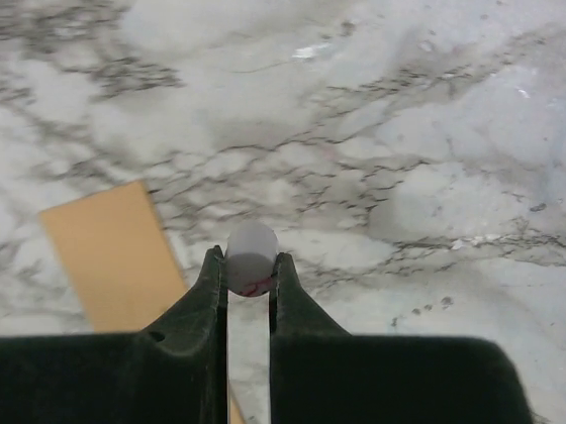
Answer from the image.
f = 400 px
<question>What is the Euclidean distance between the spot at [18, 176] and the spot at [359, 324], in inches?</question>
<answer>about 11.1 inches</answer>
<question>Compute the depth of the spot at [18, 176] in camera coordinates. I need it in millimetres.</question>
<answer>about 306 millimetres</answer>
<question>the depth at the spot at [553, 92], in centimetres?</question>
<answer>about 19.1 centimetres</answer>
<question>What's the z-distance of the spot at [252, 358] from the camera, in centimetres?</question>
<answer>about 29.9 centimetres</answer>
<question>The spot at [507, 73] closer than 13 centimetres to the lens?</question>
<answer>no</answer>
